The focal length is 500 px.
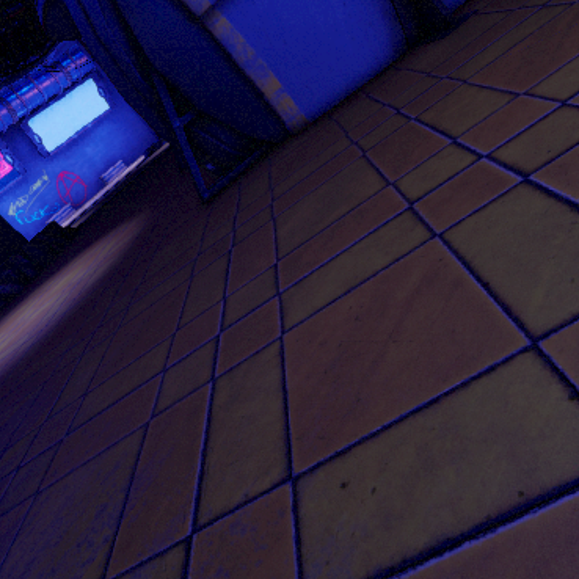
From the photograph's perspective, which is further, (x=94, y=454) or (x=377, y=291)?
(x=94, y=454)

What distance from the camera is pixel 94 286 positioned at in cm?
697

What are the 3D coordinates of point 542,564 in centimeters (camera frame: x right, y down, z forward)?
(52, 56, 113)

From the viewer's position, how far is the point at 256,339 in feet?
8.77

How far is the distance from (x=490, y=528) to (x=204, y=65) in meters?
5.58

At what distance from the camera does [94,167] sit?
38851 mm

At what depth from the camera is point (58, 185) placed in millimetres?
37102

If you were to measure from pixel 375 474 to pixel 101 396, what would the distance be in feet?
8.19

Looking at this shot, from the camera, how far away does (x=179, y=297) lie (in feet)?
13.4

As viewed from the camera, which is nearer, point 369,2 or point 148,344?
point 148,344

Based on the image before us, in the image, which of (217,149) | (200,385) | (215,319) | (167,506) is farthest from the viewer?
(217,149)

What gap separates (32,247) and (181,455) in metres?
15.2

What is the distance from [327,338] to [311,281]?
0.58m

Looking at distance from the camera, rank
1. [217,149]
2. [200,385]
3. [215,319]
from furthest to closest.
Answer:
[217,149] > [215,319] > [200,385]

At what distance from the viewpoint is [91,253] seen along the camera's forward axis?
33.5 ft

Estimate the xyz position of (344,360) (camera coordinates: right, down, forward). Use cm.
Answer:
(21, 27, 207)

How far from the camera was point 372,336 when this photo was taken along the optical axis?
207 cm

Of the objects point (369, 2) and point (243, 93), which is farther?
point (243, 93)

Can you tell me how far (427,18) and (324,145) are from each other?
2.05m

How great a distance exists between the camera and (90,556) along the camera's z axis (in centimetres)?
215

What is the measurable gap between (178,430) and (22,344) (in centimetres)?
566

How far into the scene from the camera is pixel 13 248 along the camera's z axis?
666 inches

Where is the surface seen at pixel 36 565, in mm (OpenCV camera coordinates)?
(-1165, 1253, 2354)
